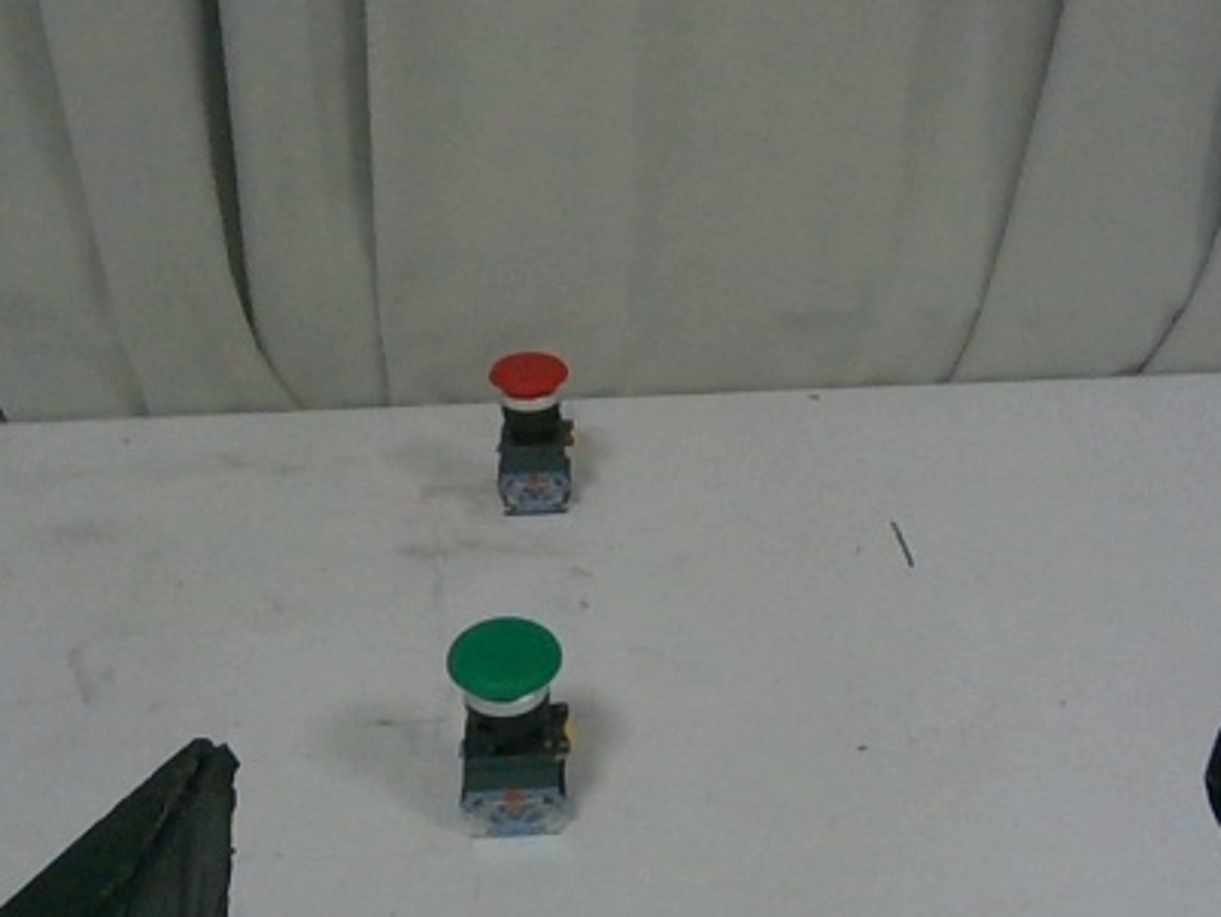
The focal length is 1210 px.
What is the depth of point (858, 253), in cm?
65.3
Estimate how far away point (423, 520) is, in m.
0.609
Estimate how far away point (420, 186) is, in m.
0.615
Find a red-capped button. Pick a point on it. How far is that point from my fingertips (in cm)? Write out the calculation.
Where the fingertips would meet: pixel (676, 745), depth ≈ 10.0 cm
Red-capped button: pixel (523, 374), depth ≈ 58.2 cm
Ahead = object depth − fingertip depth = 58.2 − 10.0 = 48.2 cm
Right of the fingertips ≈ -3.6 cm
Down from the fingertips ≈ -7.0 cm
Straight-line distance = √(ahead² + right² + down²) = √(48.2² + (-3.6)² + (-7.0)²) = 48.8 cm
